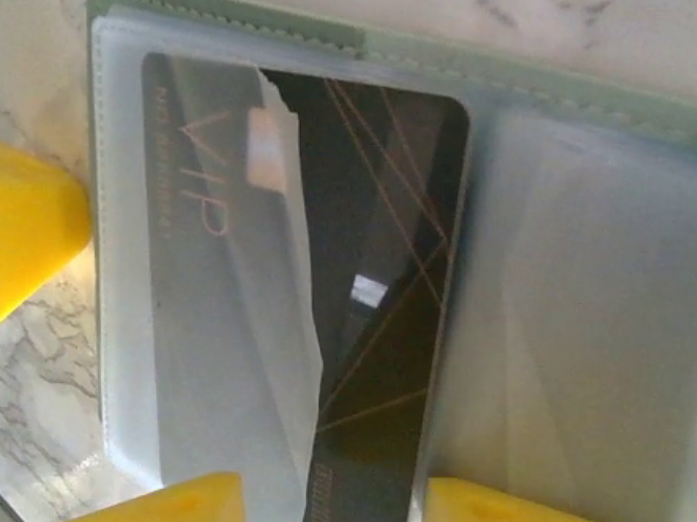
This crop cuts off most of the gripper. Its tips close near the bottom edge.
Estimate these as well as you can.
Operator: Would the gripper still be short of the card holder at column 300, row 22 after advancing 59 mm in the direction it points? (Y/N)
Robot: N.
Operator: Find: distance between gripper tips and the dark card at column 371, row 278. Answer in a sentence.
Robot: The gap from the gripper tips to the dark card at column 371, row 278 is around 0.035 m.
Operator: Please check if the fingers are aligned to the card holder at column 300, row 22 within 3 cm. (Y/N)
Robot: N.
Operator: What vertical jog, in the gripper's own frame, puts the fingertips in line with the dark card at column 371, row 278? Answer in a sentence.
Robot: The TCP, moving up or down in gripper coordinates to center on the dark card at column 371, row 278, needs to go 0.033 m up.
